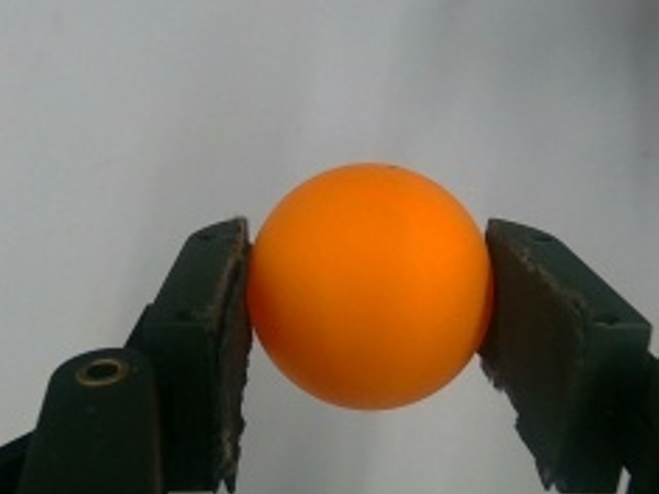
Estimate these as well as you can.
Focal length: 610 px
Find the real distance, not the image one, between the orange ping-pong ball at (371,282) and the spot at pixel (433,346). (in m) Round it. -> 0.01 metres.
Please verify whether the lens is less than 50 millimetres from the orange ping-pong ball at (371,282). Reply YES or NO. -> NO.
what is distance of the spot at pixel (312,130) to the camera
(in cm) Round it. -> 26 centimetres.
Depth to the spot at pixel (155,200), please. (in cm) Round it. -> 26 centimetres.
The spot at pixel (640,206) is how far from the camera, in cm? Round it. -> 23 centimetres.
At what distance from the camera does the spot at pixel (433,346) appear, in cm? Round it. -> 8 centimetres.
